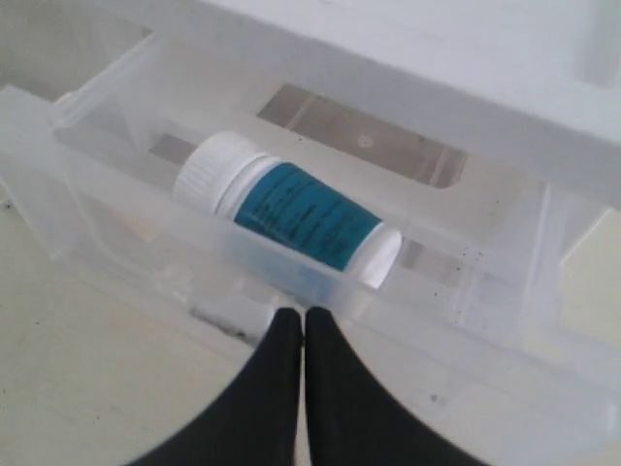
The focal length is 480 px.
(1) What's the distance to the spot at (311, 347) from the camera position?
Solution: The spot at (311, 347) sits about 9.5 cm away.
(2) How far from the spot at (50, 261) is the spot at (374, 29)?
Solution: 32.1 cm
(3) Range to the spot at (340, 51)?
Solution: About 13.0 cm.
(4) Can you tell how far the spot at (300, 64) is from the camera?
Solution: Somewhere near 13.8 cm.
